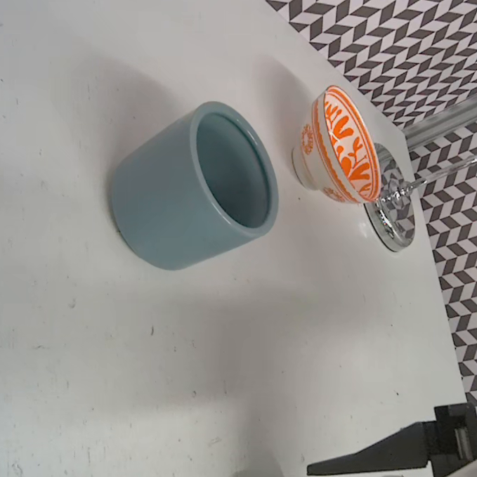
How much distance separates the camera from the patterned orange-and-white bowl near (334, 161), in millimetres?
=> about 438 mm
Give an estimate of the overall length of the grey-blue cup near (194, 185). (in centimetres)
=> about 10.2 cm
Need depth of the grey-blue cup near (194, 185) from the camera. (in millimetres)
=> about 245 mm
